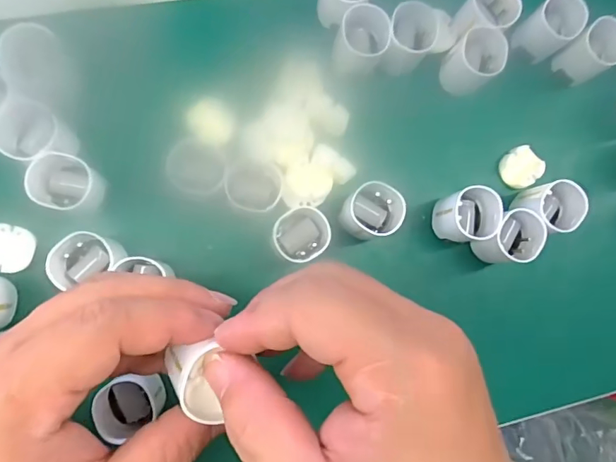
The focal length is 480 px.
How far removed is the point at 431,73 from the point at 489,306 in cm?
15.4

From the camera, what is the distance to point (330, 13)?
292 mm

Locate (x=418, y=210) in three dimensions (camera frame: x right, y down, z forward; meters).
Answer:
(0.070, -0.013, 0.300)

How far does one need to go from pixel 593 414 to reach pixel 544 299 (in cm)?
88.9

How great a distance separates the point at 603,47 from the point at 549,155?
0.241 feet

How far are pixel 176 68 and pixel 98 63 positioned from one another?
4.6 cm

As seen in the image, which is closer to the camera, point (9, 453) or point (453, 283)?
point (9, 453)

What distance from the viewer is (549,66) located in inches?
12.24

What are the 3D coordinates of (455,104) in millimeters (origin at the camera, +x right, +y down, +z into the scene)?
(97, -83, 312)

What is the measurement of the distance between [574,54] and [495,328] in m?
0.180

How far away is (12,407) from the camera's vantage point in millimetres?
142

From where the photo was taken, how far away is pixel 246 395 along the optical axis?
15.8 cm

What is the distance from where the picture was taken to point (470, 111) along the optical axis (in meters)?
0.312

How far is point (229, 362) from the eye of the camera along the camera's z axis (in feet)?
0.546

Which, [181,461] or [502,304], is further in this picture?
[502,304]

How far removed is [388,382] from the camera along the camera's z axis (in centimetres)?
13.5

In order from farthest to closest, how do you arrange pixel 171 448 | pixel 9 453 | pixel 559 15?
pixel 559 15 → pixel 171 448 → pixel 9 453

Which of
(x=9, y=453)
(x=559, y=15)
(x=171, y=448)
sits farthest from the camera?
(x=559, y=15)

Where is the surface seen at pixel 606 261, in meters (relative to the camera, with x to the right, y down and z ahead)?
(0.198, 0.020, 0.313)

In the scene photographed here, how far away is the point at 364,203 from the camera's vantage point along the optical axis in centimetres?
27.4

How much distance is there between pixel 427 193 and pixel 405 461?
0.199m

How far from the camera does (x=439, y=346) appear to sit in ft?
0.460

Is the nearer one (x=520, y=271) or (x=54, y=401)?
(x=54, y=401)
